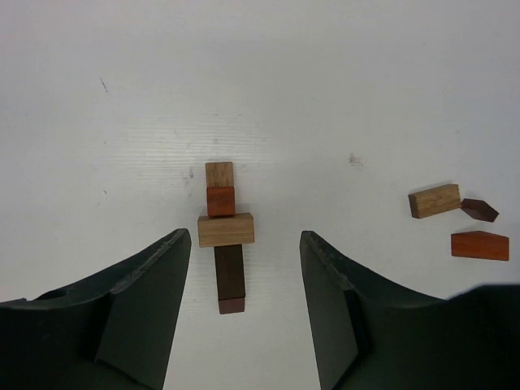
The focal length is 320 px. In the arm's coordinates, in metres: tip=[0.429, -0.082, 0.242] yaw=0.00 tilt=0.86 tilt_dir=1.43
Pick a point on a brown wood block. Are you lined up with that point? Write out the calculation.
Brown wood block: at (477, 244)
Where the gripper would land if lowered vertically: (222, 210)
Offset right in the image ≈ 0.312 m
Offset up in the image ≈ -0.044 m
Image right, in the arm's axes = (cos(yaw), sin(yaw)) = (cos(0.00), sin(0.00)) = (1.000, 0.000)
Image up, in the arm's axes = (-sin(yaw), cos(yaw)) = (0.000, 1.000)
Move = offset right × image right + offset up × image up = 0.312 × (1.000, 0.000) + (-0.044) × (0.000, 1.000) = (0.312, -0.044) m
Goal = tip + move = (0.429, -0.082) + (0.312, -0.044) = (0.741, -0.126) m
Length of the move = √(0.312² + (-0.044)²) = 0.315 m
Lined up (within 0.02 m)? 0.315 ≥ 0.02, so no
